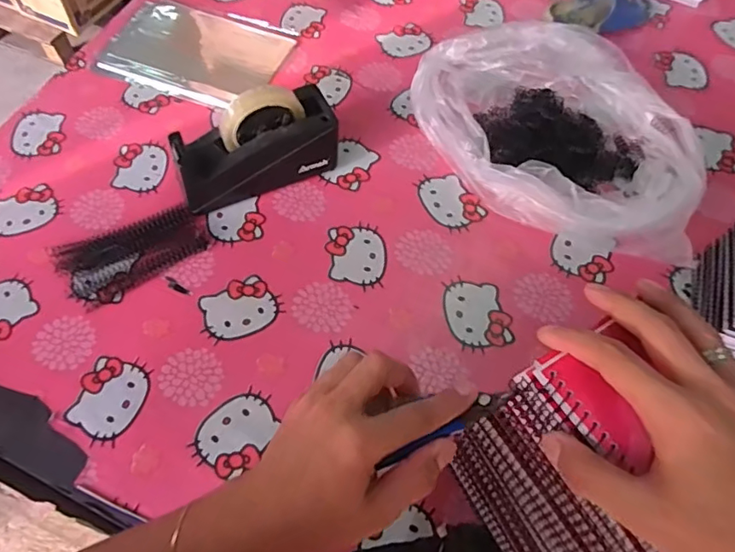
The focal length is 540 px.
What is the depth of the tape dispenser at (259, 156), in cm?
66.5
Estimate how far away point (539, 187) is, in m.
0.65
